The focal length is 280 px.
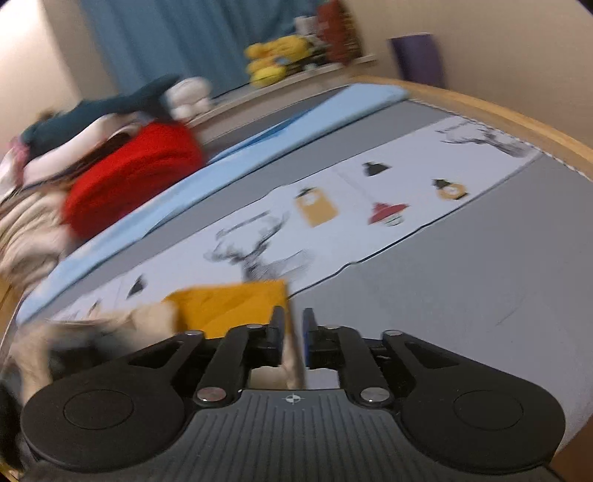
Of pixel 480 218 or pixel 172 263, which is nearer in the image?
pixel 480 218

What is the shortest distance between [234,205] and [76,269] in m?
0.624

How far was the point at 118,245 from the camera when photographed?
2.471ft

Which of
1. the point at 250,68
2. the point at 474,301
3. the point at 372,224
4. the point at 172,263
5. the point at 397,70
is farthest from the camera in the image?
the point at 250,68

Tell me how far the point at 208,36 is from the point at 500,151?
6.103ft

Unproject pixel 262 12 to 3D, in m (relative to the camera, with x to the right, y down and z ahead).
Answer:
(-0.217, -1.642, 1.405)

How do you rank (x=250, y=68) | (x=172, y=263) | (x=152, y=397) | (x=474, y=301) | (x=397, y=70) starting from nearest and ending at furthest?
1. (x=152, y=397)
2. (x=474, y=301)
3. (x=172, y=263)
4. (x=397, y=70)
5. (x=250, y=68)

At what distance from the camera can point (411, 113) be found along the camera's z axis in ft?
2.385

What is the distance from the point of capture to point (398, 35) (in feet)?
3.432

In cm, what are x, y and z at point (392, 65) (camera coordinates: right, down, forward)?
(48.3, -89.8, 109.0)

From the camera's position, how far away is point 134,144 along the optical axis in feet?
2.589

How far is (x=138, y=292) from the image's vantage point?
54.4cm

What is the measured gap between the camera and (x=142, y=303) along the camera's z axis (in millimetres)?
508

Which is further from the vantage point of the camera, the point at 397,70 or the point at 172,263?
the point at 397,70

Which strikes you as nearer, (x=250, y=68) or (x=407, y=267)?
(x=407, y=267)

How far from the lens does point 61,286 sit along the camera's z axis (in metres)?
0.716

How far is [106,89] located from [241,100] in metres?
0.982

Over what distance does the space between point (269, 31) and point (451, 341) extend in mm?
2100

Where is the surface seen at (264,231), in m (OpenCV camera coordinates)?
(-0.058, -0.034, 0.537)

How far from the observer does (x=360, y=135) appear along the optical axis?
0.716 meters

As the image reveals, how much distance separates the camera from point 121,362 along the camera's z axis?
2.48 inches

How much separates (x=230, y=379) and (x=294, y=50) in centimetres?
148.1

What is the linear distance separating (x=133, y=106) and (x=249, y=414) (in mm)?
1108
